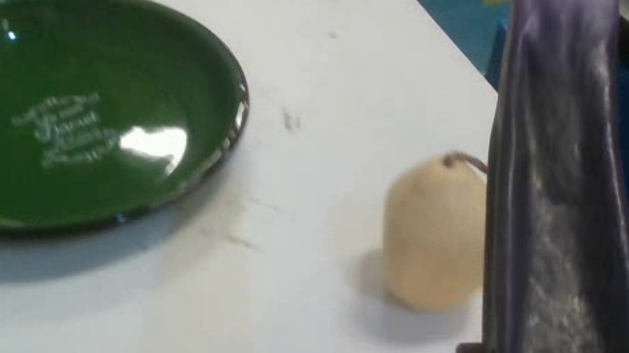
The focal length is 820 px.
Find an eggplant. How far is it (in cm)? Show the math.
Position in the image: (566, 334)
Edges: (488, 226), (628, 214)
Apparent size = √((628 − 488)² + (226 − 214)²) = 141 px
Real size ≈ 2.8 cm
Distance from the camera = focal length × real size ÷ apparent size = 820 × 2.8 ÷ 141 = 16.3 cm
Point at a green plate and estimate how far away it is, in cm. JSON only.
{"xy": [108, 101], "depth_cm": 53.6}
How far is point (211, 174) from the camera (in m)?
0.479
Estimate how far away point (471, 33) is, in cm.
144.5
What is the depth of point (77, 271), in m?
0.449
